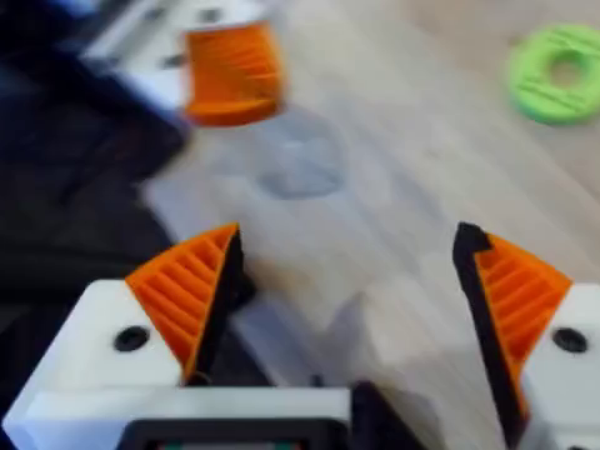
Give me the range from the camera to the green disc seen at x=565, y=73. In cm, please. 38.3 cm.
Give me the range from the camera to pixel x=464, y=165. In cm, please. 40.2 cm.
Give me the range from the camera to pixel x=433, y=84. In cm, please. 42.2 cm.
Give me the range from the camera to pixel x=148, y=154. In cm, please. 49.3 cm.
